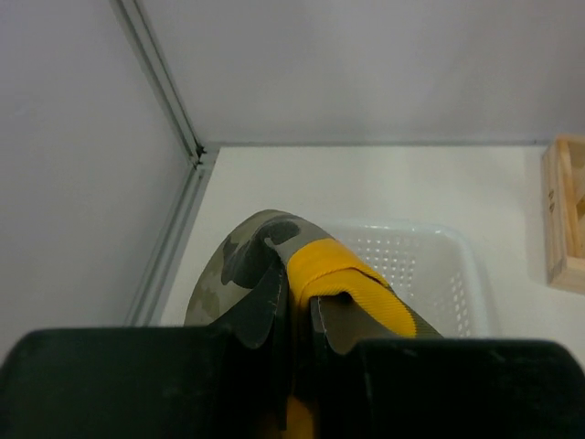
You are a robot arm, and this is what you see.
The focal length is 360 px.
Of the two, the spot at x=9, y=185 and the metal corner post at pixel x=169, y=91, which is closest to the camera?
the spot at x=9, y=185
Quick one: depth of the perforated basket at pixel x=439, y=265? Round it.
40 centimetres
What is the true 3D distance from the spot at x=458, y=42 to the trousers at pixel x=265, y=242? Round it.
49 centimetres
